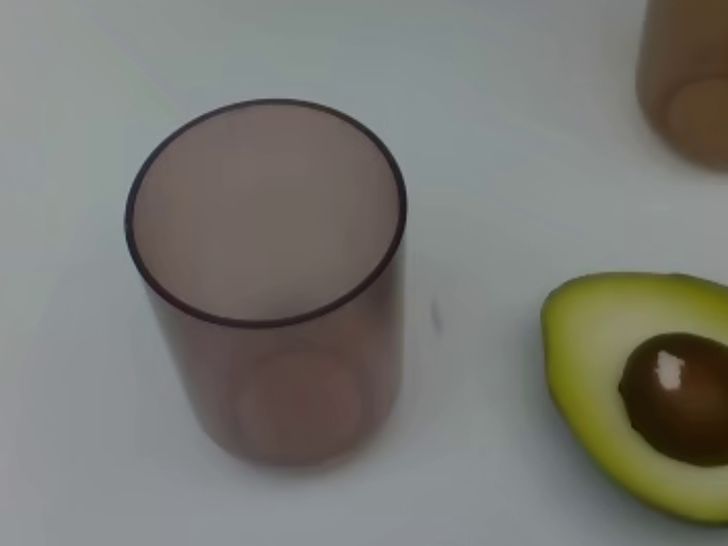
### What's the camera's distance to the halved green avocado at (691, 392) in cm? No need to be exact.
35

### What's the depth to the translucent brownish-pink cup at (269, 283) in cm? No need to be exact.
40

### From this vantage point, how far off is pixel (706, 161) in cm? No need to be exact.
44

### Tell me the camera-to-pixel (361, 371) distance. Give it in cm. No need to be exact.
34

